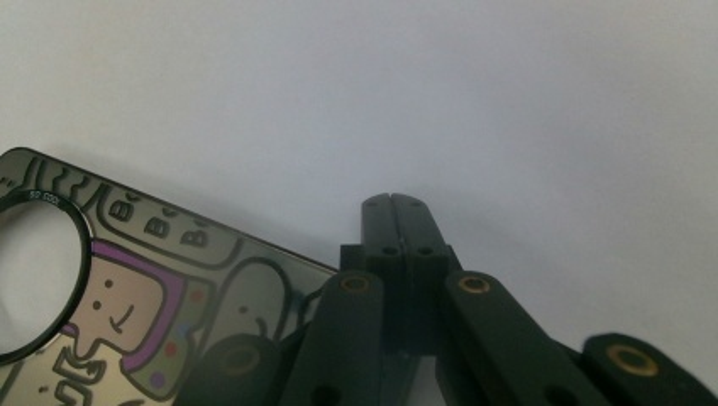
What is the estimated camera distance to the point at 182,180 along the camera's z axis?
132 mm

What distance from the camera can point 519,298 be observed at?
0.348ft

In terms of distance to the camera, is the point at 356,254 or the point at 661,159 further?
the point at 661,159

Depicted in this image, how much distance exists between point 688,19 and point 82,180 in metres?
0.216

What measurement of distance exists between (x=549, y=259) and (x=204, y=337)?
9.8cm

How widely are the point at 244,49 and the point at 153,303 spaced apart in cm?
9.9

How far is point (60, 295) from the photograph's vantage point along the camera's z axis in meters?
0.127

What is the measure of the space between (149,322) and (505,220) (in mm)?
105

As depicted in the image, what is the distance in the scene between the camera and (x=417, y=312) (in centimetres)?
7.6

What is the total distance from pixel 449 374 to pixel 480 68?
10.2cm

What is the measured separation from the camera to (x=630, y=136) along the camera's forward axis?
0.114m

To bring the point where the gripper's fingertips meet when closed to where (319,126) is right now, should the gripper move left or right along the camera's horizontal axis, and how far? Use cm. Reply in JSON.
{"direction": "left", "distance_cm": 2.3}

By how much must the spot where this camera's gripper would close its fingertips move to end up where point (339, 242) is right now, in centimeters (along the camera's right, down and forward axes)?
(-1.5, 0.6, 0.5)

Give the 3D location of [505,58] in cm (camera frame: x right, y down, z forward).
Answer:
(5.1, -5.0, 12.8)

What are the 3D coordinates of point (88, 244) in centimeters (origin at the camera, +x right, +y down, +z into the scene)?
(-9.3, 1.4, 12.6)

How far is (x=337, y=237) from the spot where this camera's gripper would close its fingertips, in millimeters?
17

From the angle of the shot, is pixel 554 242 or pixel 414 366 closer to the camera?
pixel 414 366

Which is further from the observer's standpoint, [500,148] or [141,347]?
[500,148]

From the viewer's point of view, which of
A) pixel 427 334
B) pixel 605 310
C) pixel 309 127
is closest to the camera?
pixel 427 334

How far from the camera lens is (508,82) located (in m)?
0.125

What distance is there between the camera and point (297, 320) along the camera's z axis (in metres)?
0.092

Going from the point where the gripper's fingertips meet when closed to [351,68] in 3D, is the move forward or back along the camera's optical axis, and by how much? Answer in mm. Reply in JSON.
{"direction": "forward", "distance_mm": 23}

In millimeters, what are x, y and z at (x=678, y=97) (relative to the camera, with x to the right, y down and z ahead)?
(101, -33, 115)

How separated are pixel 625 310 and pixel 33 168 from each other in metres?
0.199

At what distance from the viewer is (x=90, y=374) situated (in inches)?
3.70

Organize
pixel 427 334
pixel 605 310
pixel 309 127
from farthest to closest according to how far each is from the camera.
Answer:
1. pixel 309 127
2. pixel 605 310
3. pixel 427 334

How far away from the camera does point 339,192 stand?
123 mm
